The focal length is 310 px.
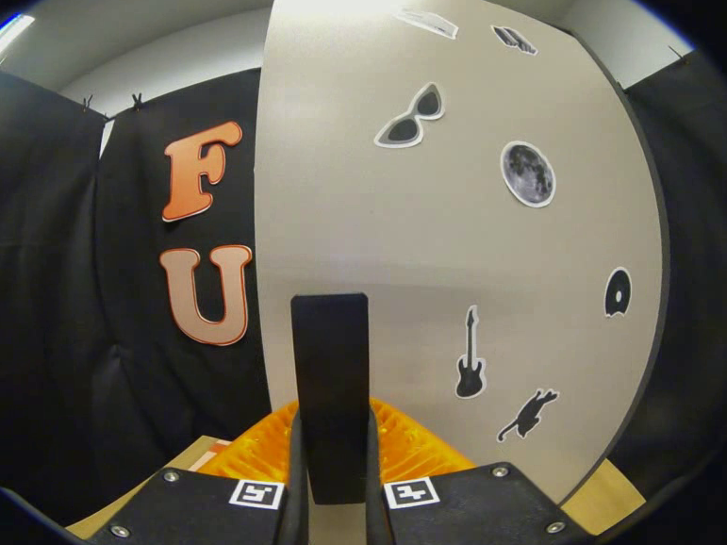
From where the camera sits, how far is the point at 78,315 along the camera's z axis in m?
0.67

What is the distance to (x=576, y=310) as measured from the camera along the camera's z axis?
16.7cm

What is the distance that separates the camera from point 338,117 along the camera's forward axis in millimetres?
153

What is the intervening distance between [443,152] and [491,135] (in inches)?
1.43

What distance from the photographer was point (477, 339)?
0.16m

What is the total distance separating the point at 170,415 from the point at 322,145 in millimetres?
1113

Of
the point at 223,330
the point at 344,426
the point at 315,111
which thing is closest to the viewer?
the point at 344,426

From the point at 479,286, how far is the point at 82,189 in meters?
1.27

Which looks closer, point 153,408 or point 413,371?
point 413,371

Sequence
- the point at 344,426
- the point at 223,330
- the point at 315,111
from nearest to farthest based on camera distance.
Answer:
the point at 344,426
the point at 315,111
the point at 223,330

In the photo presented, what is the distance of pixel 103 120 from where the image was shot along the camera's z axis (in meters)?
0.78

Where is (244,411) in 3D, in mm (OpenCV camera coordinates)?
(-343, 475, 780)

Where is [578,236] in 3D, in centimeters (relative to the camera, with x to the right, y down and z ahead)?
(13.9, -2.6, 16.3)

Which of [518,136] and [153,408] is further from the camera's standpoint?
[153,408]

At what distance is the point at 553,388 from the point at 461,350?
89mm

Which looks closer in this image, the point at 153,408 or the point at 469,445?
the point at 469,445

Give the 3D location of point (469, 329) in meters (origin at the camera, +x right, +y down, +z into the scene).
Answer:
(0.059, 0.036, 0.162)

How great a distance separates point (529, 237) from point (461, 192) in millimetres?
50

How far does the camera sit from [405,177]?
0.15 metres

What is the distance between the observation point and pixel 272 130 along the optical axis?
0.15 meters

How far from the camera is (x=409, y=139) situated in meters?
0.15

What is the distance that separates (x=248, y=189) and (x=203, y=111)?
1.417ft

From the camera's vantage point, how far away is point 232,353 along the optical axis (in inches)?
30.57
